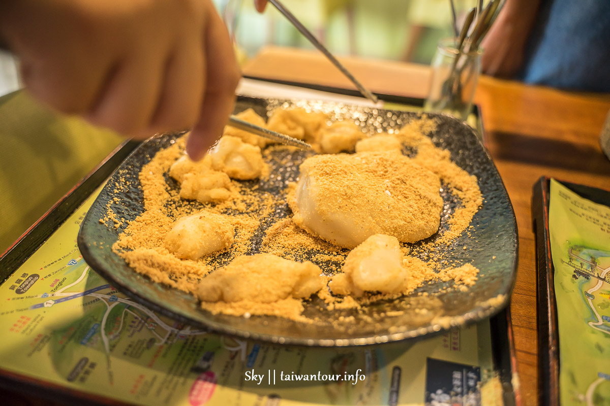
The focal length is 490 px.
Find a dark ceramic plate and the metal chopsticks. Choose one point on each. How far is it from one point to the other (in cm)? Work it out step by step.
Dark ceramic plate: at (377, 316), depth ≈ 26.0 cm
Metal chopsticks: at (267, 133), depth ≈ 31.8 cm
Difference in the image plane ≈ 12.3 cm
Depth difference = 31.8 − 26.0 = 5.8 cm
Straight-line distance = √(difference in the image plane² + depth difference²) = √(12.3² + 5.8²) = 13.6 cm
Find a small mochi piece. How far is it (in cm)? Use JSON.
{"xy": [260, 280], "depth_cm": 26.6}
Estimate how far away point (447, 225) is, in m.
0.340
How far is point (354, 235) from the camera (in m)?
0.315
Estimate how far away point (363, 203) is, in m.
0.321
